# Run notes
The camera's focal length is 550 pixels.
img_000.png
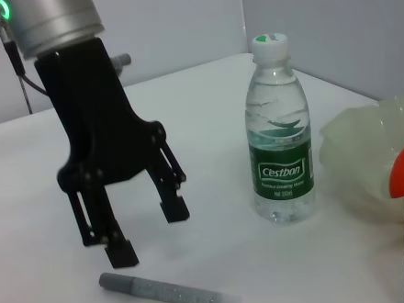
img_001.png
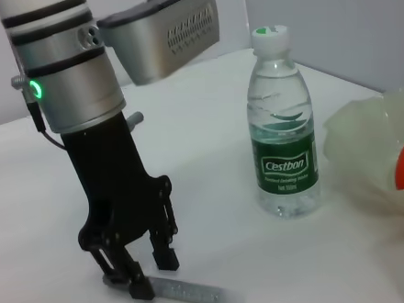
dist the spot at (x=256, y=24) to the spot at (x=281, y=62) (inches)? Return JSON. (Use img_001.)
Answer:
{"result_in": 21.7}
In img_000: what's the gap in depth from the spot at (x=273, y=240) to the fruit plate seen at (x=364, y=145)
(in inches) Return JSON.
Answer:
{"result_in": 3.4}
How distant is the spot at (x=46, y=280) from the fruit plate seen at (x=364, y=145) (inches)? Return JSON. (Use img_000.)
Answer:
{"result_in": 13.9}
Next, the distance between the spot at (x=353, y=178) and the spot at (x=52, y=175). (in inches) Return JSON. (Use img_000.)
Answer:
{"result_in": 14.7}
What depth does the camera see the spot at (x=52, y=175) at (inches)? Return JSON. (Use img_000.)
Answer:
{"result_in": 27.9}
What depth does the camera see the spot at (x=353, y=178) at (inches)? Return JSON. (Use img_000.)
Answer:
{"result_in": 21.6}
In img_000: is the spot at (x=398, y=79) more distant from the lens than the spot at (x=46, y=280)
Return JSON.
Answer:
{"result": true}
